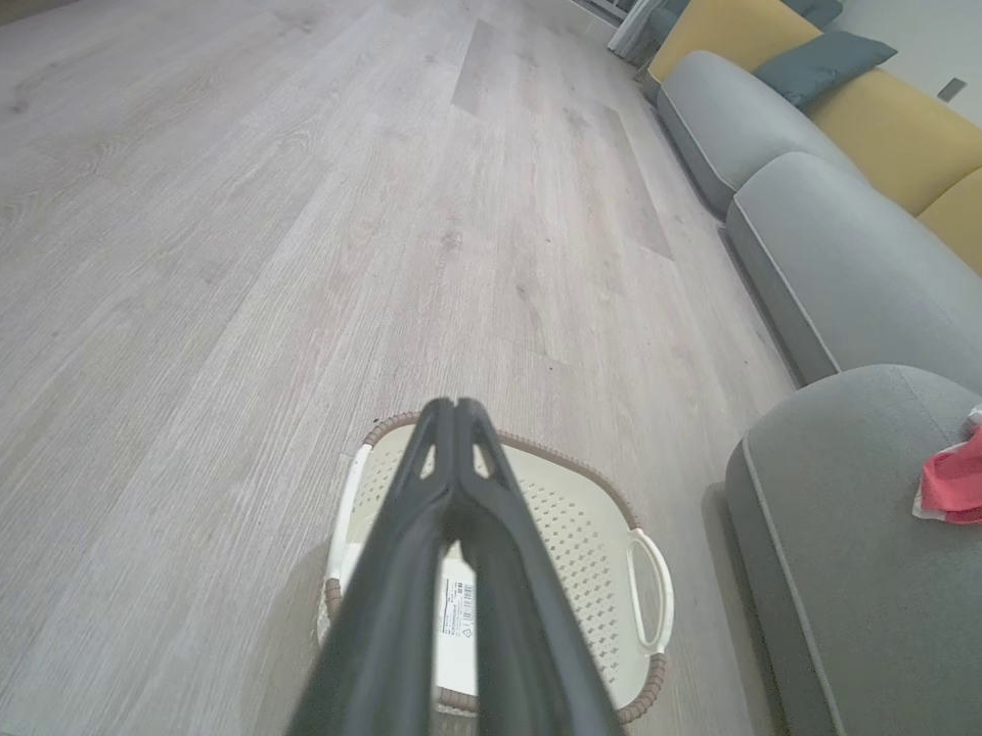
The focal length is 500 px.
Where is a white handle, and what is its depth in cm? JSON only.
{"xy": [656, 642], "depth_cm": 42.2}
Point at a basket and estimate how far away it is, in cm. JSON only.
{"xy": [591, 535], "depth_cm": 53.8}
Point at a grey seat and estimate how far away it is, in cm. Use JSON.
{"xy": [732, 121], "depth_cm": 190.0}
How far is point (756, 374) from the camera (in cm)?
118.6
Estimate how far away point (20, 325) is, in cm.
53.6
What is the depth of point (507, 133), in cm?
154.6
